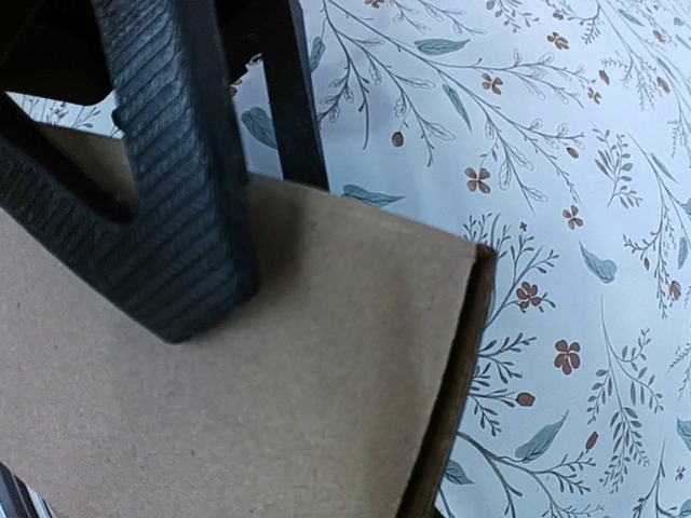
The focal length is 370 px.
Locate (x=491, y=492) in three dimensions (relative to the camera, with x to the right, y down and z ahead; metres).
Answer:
(0.064, 0.105, 0.133)

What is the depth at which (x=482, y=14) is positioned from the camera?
0.188m

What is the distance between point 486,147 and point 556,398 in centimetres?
12.4

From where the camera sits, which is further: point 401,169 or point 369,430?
point 401,169

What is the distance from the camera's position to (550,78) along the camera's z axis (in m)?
0.180

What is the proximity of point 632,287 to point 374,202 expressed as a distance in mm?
145

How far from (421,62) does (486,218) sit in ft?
0.301

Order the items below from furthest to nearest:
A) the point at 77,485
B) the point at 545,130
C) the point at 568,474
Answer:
1. the point at 545,130
2. the point at 568,474
3. the point at 77,485

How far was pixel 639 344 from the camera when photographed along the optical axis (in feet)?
0.487

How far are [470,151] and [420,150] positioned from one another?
2.5cm

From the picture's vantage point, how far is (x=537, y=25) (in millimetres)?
190

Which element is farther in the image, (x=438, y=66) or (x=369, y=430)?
(x=438, y=66)

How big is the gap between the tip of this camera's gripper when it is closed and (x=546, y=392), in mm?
103

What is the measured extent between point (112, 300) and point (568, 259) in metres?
0.179

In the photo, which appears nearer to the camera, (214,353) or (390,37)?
(214,353)

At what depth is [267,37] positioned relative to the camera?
8.4 centimetres

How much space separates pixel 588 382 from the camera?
144 mm

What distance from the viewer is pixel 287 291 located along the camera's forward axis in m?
0.045

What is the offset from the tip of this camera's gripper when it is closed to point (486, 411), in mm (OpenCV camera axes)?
(58, 13, 47)

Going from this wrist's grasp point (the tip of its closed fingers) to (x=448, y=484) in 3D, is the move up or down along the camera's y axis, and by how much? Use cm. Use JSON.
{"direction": "down", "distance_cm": 4.4}

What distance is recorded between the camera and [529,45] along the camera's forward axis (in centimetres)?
18.5

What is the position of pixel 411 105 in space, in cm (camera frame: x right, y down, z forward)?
(3.2, -7.5, 16.9)

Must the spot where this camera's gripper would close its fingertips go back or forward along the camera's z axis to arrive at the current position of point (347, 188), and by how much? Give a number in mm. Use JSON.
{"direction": "forward", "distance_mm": 66}

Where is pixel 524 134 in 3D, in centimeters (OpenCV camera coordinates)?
(9.2, -6.4, 16.9)

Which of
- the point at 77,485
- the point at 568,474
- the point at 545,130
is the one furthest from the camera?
the point at 545,130

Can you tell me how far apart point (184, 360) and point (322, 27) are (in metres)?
0.198

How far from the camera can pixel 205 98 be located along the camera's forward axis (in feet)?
0.107
